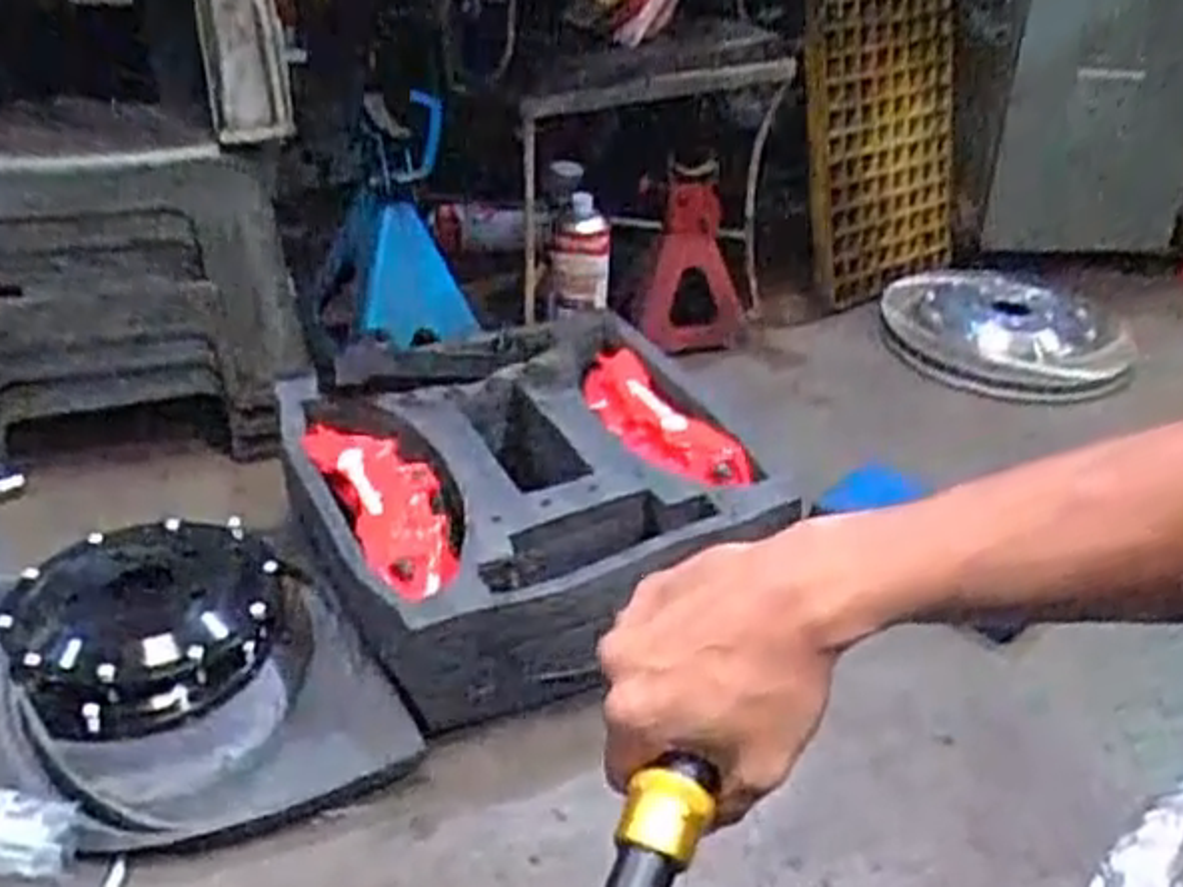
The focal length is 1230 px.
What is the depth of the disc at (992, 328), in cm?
185.4
